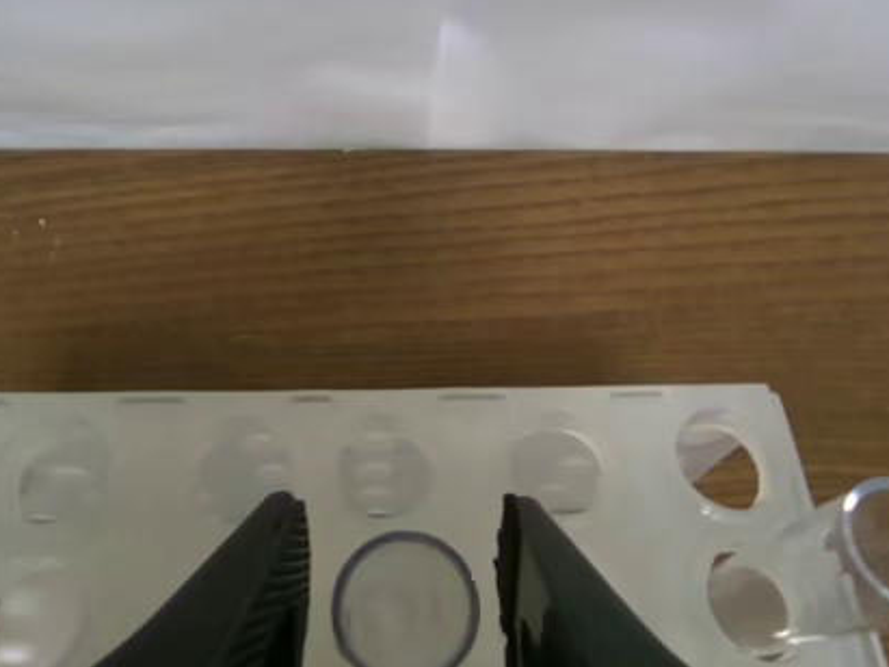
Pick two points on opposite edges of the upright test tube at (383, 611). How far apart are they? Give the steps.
Actual span ≈ 2.5 cm
Opposite edges: (334, 611), (476, 611)
Span in pixels = 476 - 334 = 142 px
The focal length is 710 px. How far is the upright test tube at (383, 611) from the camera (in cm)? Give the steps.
Depth = focal length × actual span / span in pixels = 710 × 2.5 / 142 = 12.5 cm
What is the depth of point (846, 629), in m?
0.117
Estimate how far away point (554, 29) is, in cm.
24.2
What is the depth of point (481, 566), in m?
0.125
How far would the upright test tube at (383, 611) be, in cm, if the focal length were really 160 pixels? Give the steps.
Depth = focal length × actual span / span in pixels = 160 × 2.5 / 142 = 2.8 cm
